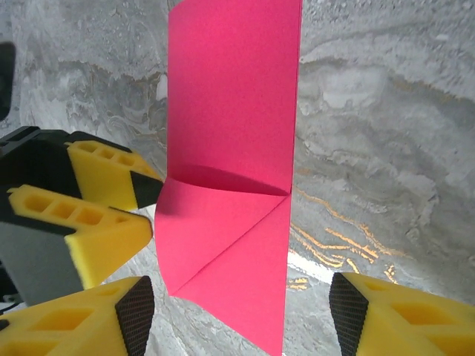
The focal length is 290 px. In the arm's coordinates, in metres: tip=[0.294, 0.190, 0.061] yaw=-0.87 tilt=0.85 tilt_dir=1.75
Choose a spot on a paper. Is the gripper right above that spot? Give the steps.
Paper: at (223, 213)
Where the gripper would land: (319, 252)
Error right in the picture ≈ -0.056 m
Error up in the picture ≈ 0.012 m
Picture right, in the arm's axes = (cos(yaw), sin(yaw)) = (cos(-0.87), sin(-0.87)) = (0.645, -0.764)
Picture up, in the arm's axes = (-sin(yaw), cos(yaw)) = (0.764, 0.645)
Move = error right × picture right + error up × picture up = -0.056 × (0.645, -0.764) + 0.012 × (0.764, 0.645) = (-0.027, 0.051) m
Goal = tip + move = (0.294, 0.190) + (-0.027, 0.051) = (0.267, 0.241) m
Length of the move = √((-0.027)² + 0.051²) = 0.058 m
Lined up (within 0.02 m)? 0.058 ≥ 0.02, so no
